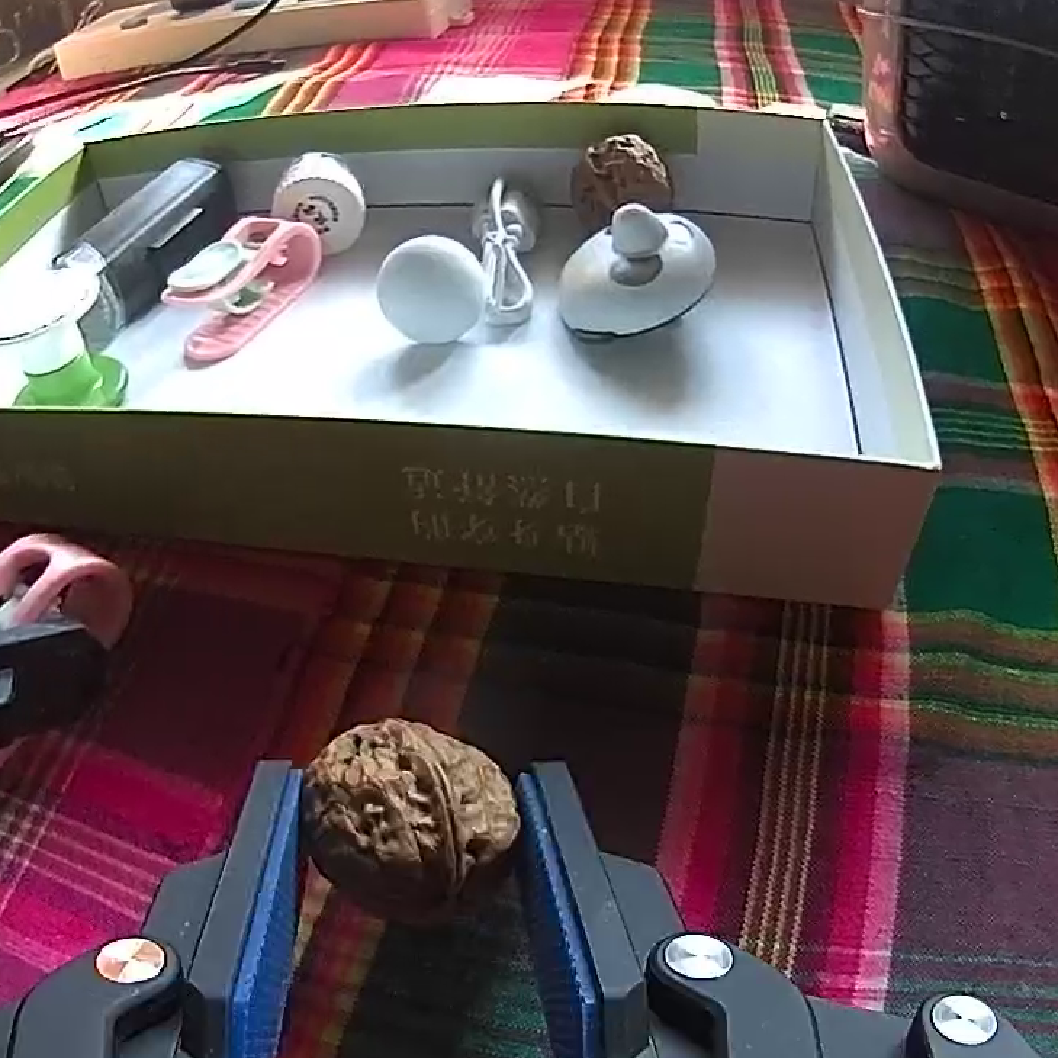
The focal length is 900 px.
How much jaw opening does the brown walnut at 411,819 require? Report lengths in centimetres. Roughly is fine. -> 3
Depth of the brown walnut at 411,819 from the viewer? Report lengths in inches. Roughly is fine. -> 4
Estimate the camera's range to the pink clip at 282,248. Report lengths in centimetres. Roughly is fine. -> 23
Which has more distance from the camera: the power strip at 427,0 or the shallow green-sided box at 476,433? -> power strip
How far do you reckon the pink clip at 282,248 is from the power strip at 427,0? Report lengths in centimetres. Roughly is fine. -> 26
